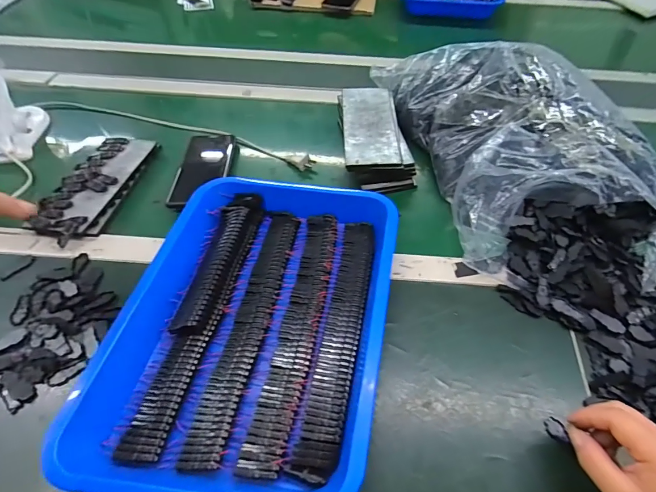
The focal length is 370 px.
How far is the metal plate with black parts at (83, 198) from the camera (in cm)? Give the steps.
Opposite edges: (133, 139), (59, 246)
Physical span ≈ 18.7 cm
Apparent span = √((133 − 59)² + (246 − 139)²) = 130 px
Distance from the camera = focal length × physical span ÷ apparent span = 370 × 18.7 ÷ 130 = 53.2 cm
